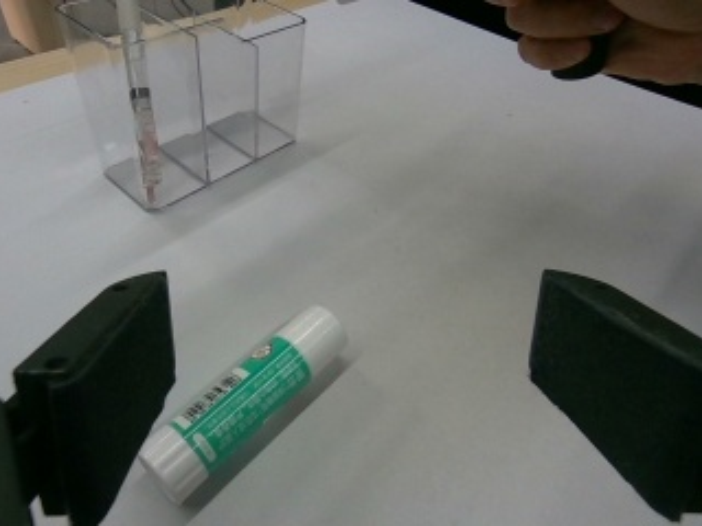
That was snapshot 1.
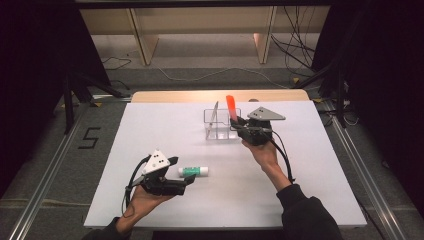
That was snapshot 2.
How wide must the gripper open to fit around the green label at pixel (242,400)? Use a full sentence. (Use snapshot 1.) The real width of the green label at pixel (242,400) is roughly 2 cm.
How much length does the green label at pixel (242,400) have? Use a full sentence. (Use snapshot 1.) The physical length of the green label at pixel (242,400) comes to roughly 5 cm.
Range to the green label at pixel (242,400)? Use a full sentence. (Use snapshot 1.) Looking through the camera, the green label at pixel (242,400) is about 18 cm away.
